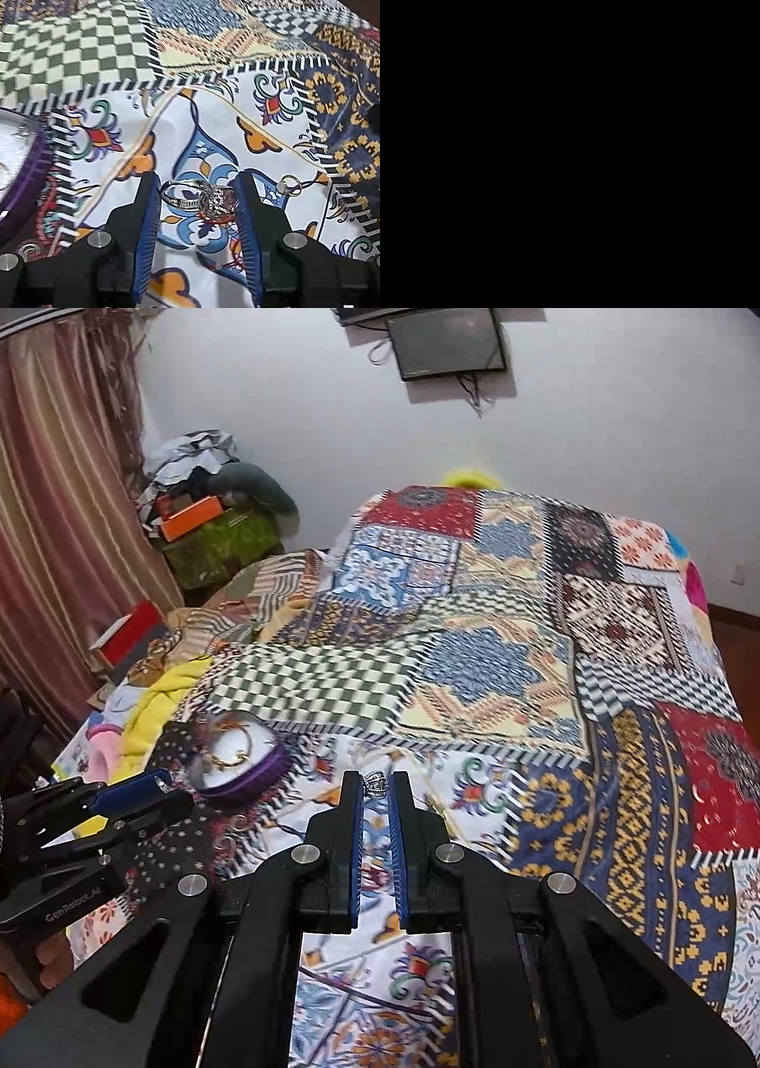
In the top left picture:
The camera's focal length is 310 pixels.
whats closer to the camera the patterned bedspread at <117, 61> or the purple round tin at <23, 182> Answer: the purple round tin
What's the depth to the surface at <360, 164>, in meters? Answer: 0.22 m
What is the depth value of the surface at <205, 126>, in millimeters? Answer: 221 mm
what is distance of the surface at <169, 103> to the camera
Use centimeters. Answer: 22 cm
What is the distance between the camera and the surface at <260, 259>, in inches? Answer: 3 in
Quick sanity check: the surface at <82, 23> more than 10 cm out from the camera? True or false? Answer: true
